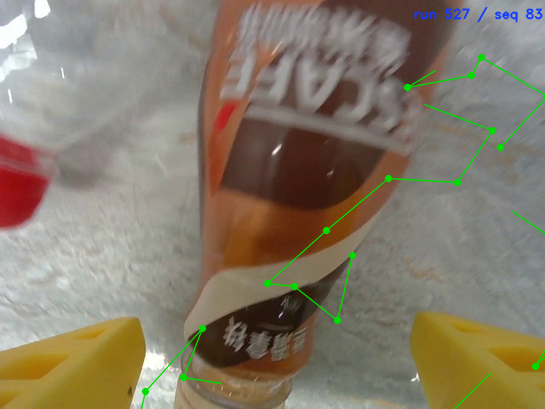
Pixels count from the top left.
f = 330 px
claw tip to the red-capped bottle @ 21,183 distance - 81 millimetres.
